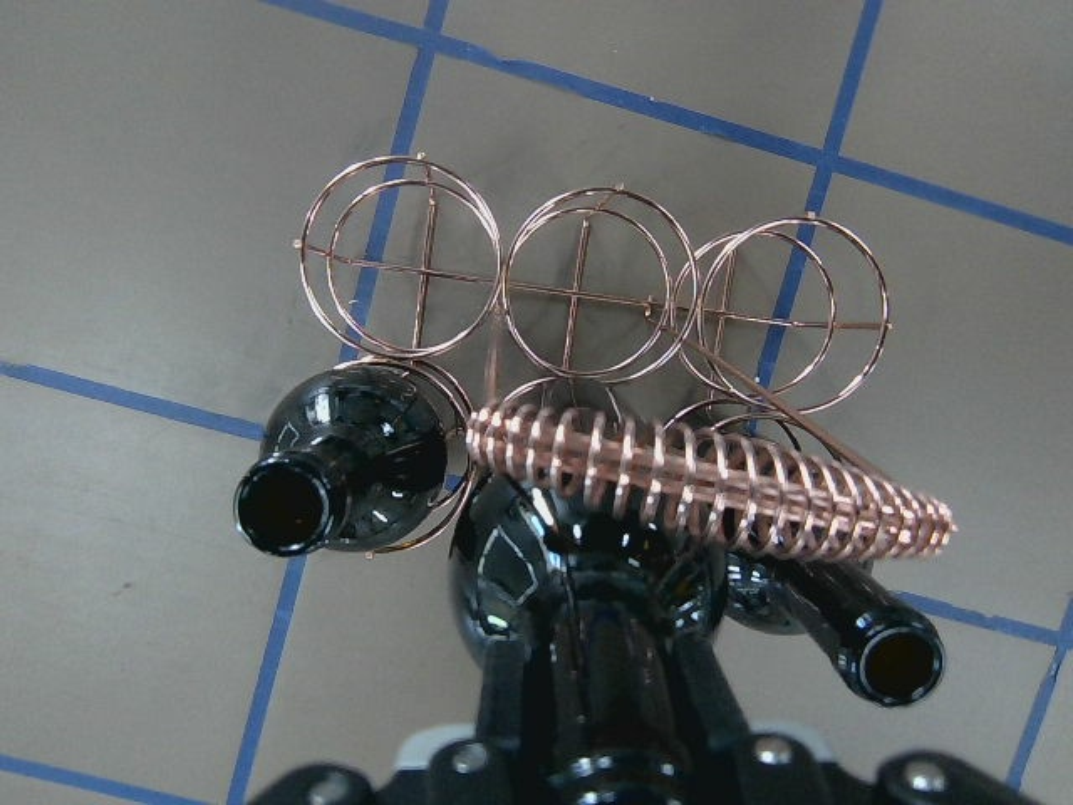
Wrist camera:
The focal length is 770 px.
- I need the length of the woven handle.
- 9.3 cm
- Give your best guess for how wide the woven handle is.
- 2.0 cm
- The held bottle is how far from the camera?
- 16.5 cm
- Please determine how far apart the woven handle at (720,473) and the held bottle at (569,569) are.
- 4.5 cm
